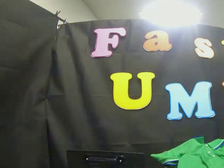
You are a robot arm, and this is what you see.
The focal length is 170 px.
Prompt: distance the green polo shirt @ (215, 160) and the point at (180, 41)
Response: 1.21 m

Prompt: The point at (86, 112) is how far from the camera?
Response: 1.25 m

Prompt: Taking the point at (219, 44) as the closer one, how much farther is the point at (203, 7)?
Response: 0.58 m

Prompt: Which of these two is further from the camera: the point at (64, 67), the green polo shirt @ (215, 160)?
Response: The point at (64, 67)

Prompt: Looking at this photo, what's the depth of the point at (180, 41)?
Response: 1.36 m

